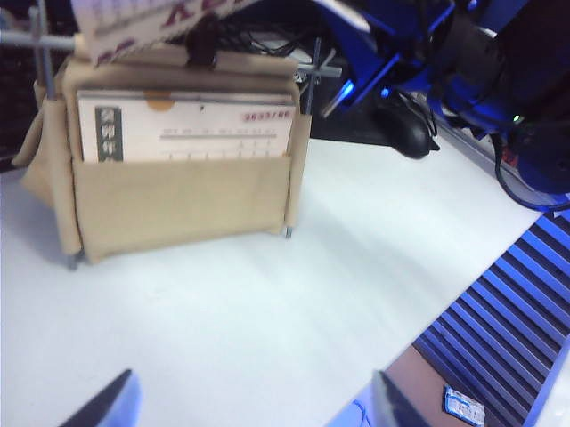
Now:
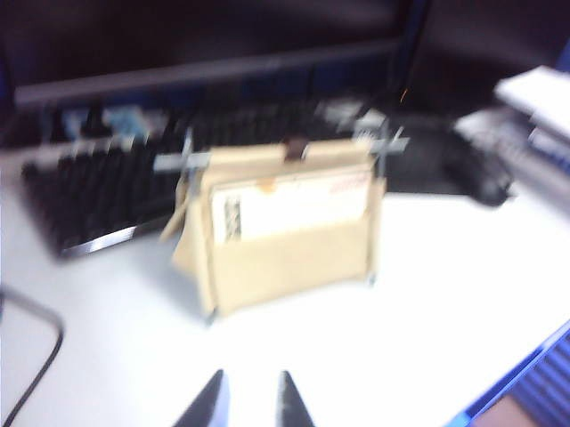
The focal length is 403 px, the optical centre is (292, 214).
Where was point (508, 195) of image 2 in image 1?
[431, 149]
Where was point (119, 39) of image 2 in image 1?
out of view
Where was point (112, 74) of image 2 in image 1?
out of view
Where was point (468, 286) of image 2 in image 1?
[392, 238]
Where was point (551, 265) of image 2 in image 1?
[469, 219]
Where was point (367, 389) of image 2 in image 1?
[286, 350]
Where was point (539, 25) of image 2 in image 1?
out of view
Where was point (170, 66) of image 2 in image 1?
out of view
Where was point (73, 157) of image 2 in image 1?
out of view
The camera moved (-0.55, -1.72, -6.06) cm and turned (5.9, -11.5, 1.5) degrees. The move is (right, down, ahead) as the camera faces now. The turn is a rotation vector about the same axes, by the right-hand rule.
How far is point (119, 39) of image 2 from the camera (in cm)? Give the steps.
In image 1: out of view, so can't triangulate
Depth by eye ≈ 40.2 cm
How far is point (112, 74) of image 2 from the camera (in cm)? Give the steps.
In image 1: out of view, so can't triangulate
Depth by eye ≈ 41.7 cm
